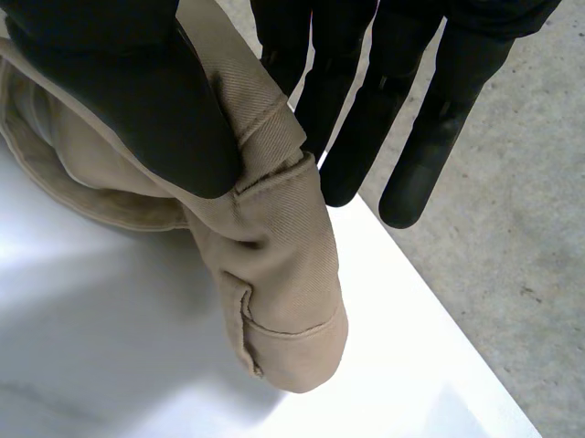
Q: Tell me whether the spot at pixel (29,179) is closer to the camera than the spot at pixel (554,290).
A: yes
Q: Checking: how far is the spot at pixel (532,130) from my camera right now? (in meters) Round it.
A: 0.47m
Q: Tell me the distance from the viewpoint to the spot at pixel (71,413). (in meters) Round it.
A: 0.15m
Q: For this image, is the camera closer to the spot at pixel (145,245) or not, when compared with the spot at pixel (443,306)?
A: yes
